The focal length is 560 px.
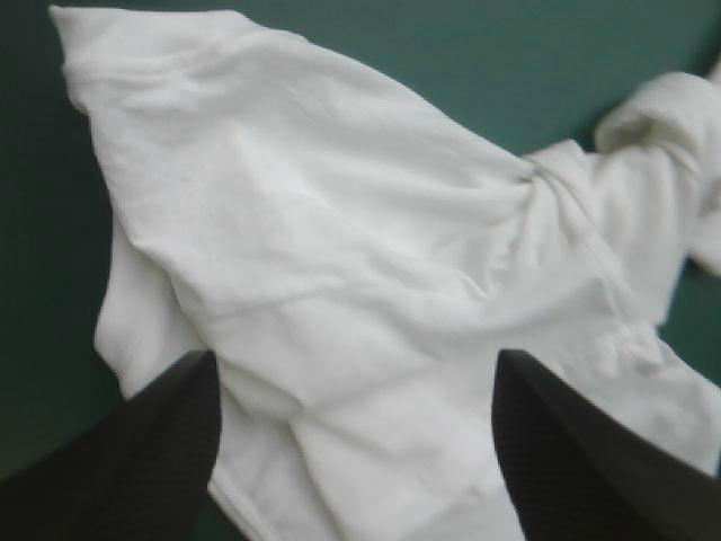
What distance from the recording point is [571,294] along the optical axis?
0.267 m

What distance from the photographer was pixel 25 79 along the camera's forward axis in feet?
0.788

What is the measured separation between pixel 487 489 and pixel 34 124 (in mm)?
252

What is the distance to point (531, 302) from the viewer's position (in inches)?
10.35

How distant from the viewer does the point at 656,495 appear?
0.068m

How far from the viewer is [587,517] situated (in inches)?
3.05

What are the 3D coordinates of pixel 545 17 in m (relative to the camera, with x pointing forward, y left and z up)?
(0.296, -0.100, 0.119)

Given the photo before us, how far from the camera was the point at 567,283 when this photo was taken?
267mm

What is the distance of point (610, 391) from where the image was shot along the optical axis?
0.275 meters

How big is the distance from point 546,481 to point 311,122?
193mm

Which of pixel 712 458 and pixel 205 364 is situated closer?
pixel 205 364

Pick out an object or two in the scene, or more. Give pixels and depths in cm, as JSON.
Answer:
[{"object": "white cloth", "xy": [361, 283], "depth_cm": 24.3}]

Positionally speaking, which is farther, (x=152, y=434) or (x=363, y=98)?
(x=363, y=98)

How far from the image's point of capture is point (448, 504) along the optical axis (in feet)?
0.806

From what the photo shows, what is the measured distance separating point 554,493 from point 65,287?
0.704ft

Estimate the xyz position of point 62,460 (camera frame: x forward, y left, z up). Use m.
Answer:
(0.076, 0.040, -0.029)

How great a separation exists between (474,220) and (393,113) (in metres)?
0.065

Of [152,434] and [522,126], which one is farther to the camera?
[522,126]
